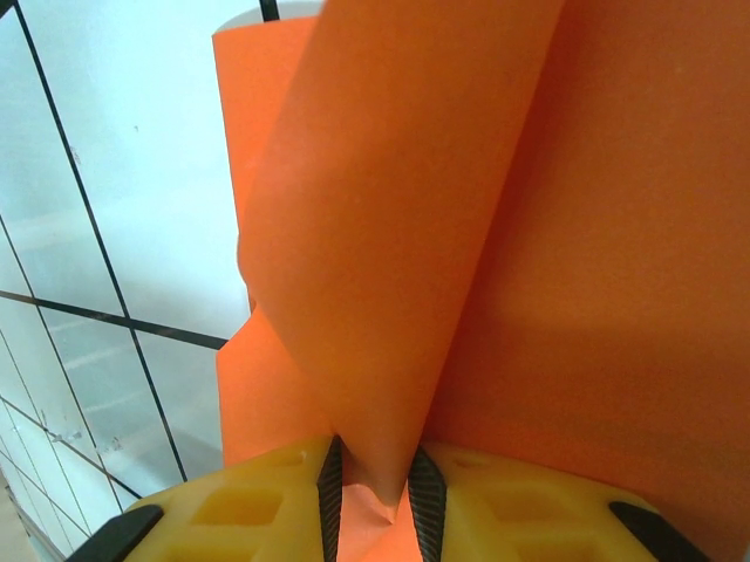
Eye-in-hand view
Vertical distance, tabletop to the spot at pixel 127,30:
0.0 cm
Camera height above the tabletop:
6.0 cm
